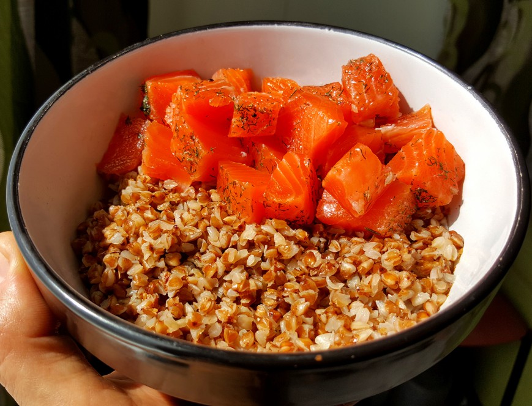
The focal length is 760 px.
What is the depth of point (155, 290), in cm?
22.8
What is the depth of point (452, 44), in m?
0.300
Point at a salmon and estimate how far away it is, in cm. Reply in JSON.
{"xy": [376, 216], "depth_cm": 23.8}
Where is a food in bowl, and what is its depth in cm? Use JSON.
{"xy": [275, 213], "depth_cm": 23.9}
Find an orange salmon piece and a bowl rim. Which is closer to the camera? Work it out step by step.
Orange salmon piece: pixel (204, 128), depth ≈ 24.7 cm
Bowl rim: pixel (260, 358), depth ≈ 18.0 cm
Depths: 18.0 < 24.7
Answer: bowl rim
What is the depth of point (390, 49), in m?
0.257
